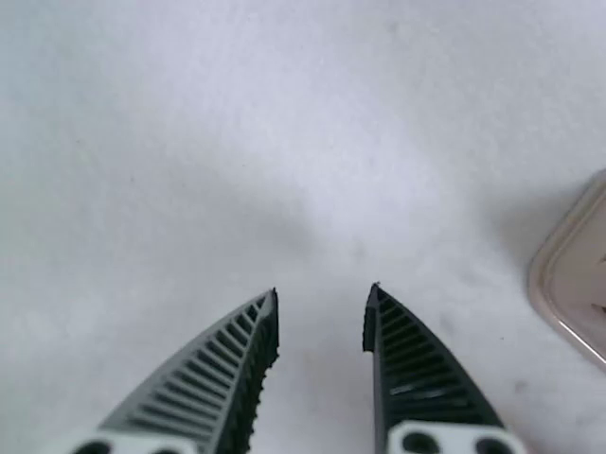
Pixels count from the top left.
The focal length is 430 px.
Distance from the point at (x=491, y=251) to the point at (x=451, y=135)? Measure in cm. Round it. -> roughly 5 centimeters
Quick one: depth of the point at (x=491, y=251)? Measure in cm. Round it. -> roughly 16 centimeters
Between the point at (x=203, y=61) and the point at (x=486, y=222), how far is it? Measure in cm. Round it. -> roughly 13 centimeters
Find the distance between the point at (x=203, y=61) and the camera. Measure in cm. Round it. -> roughly 17 centimeters
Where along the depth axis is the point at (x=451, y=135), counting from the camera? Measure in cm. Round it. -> roughly 16 centimeters
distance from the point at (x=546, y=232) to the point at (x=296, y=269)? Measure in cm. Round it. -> roughly 10 centimeters
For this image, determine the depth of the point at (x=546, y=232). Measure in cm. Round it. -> roughly 17 centimeters
